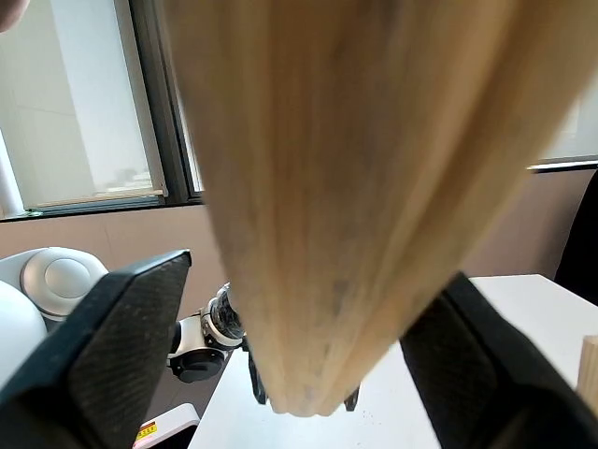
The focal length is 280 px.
Estimate depth: point (x=384, y=405). Use cm.
=> Its depth is about 43.2 centimetres.
Distance between point (x=225, y=427) and point (x=331, y=343) please
Use cm.
=> That's roughly 43.8 centimetres.
How distant is point (x=89, y=381) from point (x=384, y=405)? Use cm.
=> Looks like 47.6 centimetres.
I'd like the distance from the camera to point (x=121, y=315). Use cm.
=> 6.2 centimetres from the camera.
How far does the camera sit from point (x=225, y=427)? Use cm.
=> 42.6 centimetres, roughly.
what is distance of point (x=331, y=343) to the camera
Use cm.
=> Close to 8.4 centimetres.
how far point (x=282, y=431) from point (x=121, y=315)
Use cm.
=> They're about 43.1 centimetres apart.
If I'm looking through this camera, how far away is point (x=19, y=263)? Use cm.
=> About 23.8 centimetres.
